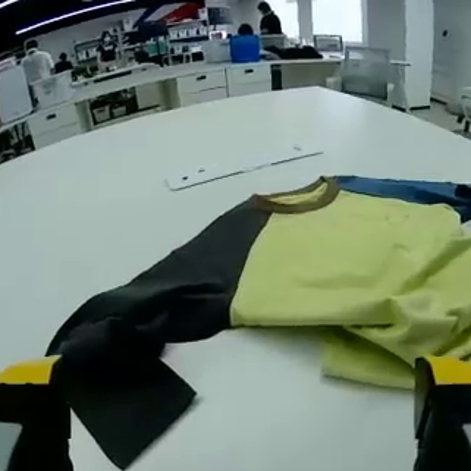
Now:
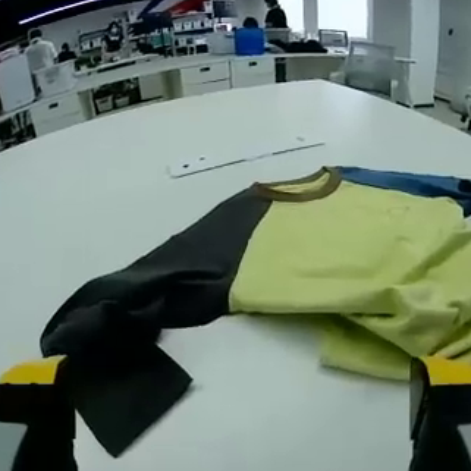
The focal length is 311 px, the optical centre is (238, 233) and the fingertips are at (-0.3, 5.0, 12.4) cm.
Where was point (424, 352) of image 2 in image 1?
[427, 355]
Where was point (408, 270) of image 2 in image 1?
[407, 278]
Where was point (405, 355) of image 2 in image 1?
[405, 365]
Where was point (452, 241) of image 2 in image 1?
[450, 248]
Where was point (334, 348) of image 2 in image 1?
[336, 359]
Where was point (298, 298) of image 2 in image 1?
[299, 310]
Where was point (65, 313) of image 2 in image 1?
[68, 330]
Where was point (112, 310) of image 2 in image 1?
[116, 326]
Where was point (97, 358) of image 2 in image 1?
[102, 373]
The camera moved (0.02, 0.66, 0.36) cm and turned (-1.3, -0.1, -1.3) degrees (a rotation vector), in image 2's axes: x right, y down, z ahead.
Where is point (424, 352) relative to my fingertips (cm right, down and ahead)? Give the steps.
In image 1: (427, 355)
Lens distortion: too large to triangulate
Depth ≈ 18.4 cm
Right of the camera ≈ 13.6 cm
Down from the camera ≈ 8.7 cm
From the fingertips = (right, down, depth) - fingertips = (13.6, 8.7, 18.4) - (-0.3, 5.0, 12.4) = (13.9, 3.7, 6.0) cm
Between the fingers? no
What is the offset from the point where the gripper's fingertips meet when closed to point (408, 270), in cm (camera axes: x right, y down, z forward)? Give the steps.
In image 1: (407, 278)
Lens distortion: too large to triangulate
Depth ≈ 26.6 cm
Right of the camera ≈ 16.4 cm
Down from the camera ≈ 3.6 cm
From the fingertips = (right, down, depth) - fingertips = (16.4, 3.6, 26.6) - (-0.3, 5.0, 12.4) = (16.7, -1.4, 14.2) cm
Between the fingers? no
